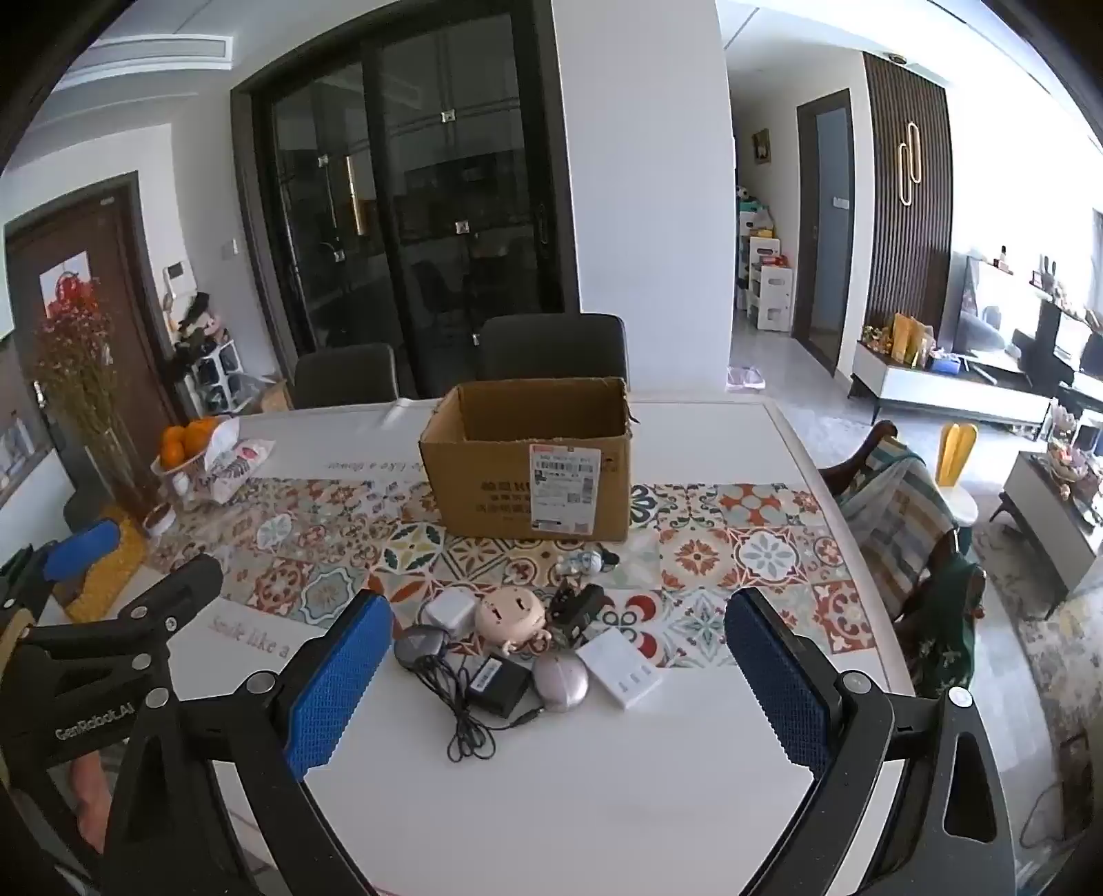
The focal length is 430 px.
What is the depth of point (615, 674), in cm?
34.6
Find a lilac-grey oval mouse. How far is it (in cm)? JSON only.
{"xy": [562, 681], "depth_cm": 33.4}
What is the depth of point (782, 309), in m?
3.095
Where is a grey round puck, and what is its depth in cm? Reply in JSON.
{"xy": [419, 646], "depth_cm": 37.2}
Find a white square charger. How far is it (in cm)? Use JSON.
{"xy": [450, 615], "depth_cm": 39.9}
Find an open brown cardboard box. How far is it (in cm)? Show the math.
Position in the image: (528, 469)
Opposite edges: (421, 459), (630, 459)
Size in the image = 630 - 421 = 209 px
Physical size ≈ 22.9 cm
Depth = focal length · physical size / size in the image = 430 · 22.9 / 209 = 47.1 cm
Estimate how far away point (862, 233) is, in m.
1.720
